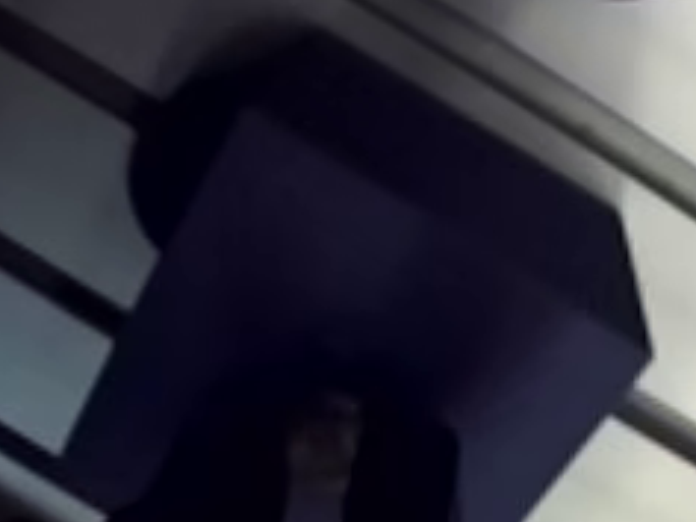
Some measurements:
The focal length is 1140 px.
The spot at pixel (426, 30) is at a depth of 235 mm.
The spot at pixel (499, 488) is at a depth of 181 mm.
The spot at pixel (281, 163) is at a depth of 170 mm.
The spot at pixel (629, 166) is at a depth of 240 mm.
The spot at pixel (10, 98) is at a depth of 251 mm.
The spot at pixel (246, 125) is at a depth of 170 mm.
